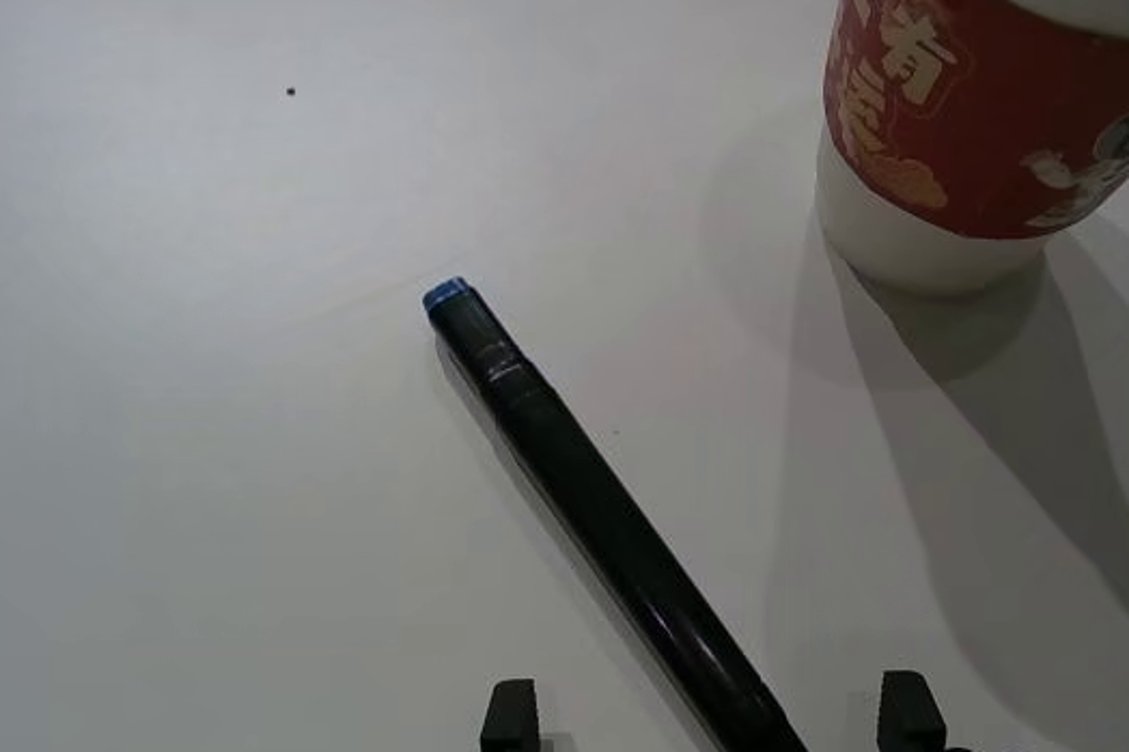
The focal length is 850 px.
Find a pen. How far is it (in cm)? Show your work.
Location: (634, 559)
Opposite edges: (612, 597), (672, 555)
Size in pixels = √((672 - 612)² + (597 - 555)²) = 73 px
Actual size ≈ 1.7 cm
Distance from the camera = focal length × actual size / size in pixels = 850 × 1.7 / 73 = 19.8 cm
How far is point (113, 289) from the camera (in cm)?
22.9
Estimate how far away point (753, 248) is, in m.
0.24
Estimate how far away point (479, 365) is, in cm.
20.9
